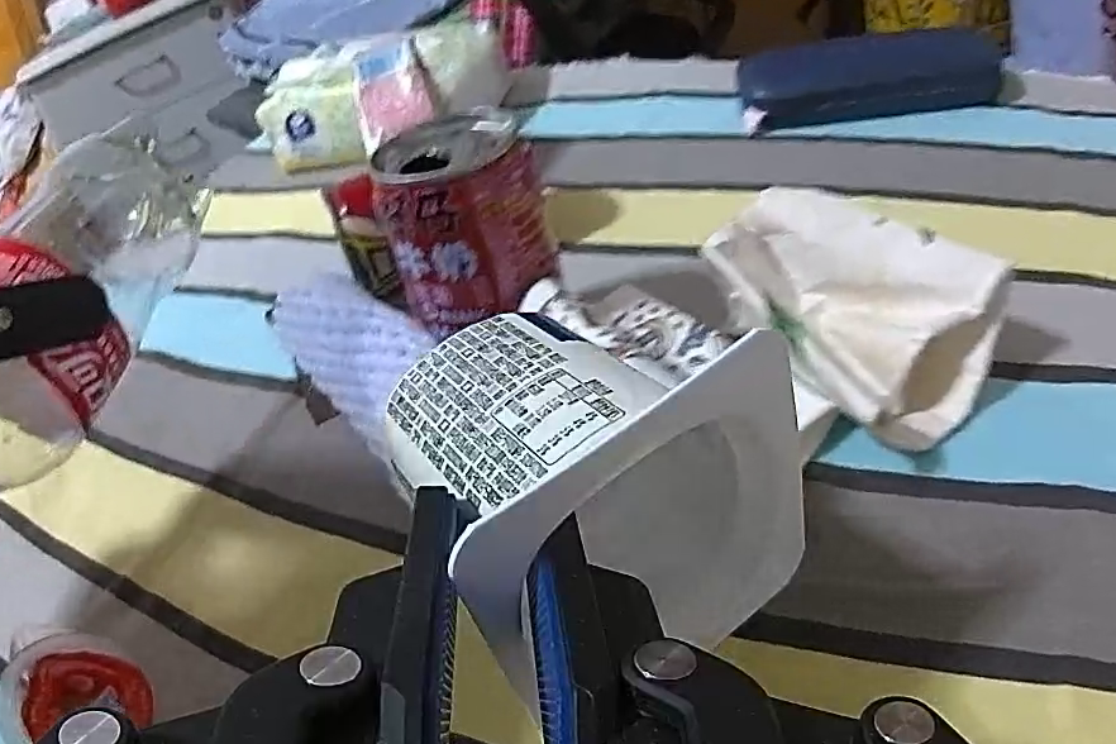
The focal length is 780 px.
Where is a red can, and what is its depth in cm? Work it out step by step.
Location: (458, 186)
Endpoints: (391, 245), (542, 190)
Span in the image = sqrt((542 - 391)**2 + (245 - 190)**2) = 161 px
Actual span ~ 4.9 cm
Depth = focal length * actual span / span in the image = 780 * 4.9 / 161 = 23.7 cm
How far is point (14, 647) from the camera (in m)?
0.210
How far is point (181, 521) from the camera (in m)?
0.246
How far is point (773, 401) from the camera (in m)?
0.113
